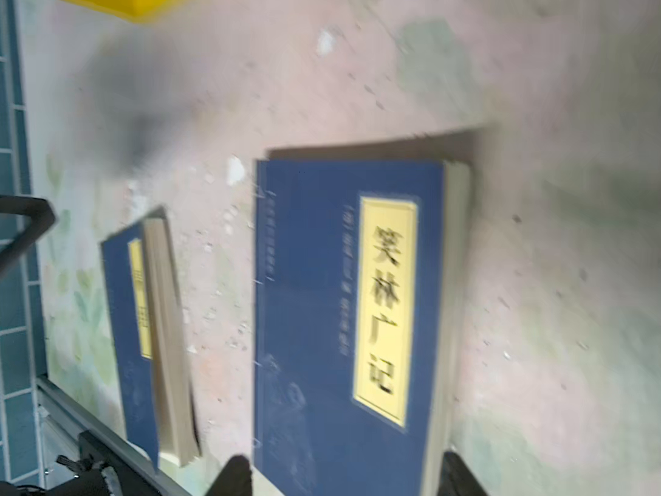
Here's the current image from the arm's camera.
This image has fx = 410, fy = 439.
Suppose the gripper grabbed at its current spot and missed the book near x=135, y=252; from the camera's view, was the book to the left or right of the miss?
Left
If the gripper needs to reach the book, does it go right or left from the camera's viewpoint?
Left
